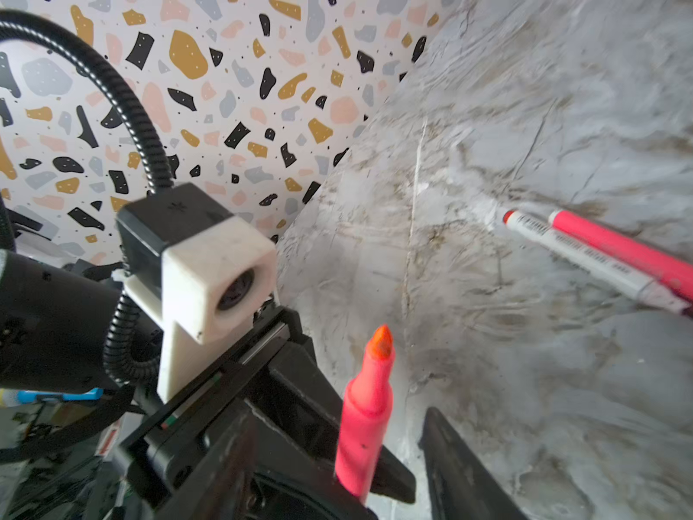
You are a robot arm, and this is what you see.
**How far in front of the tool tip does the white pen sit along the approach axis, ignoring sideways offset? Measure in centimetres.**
8.9

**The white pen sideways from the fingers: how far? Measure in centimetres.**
right: 17.7

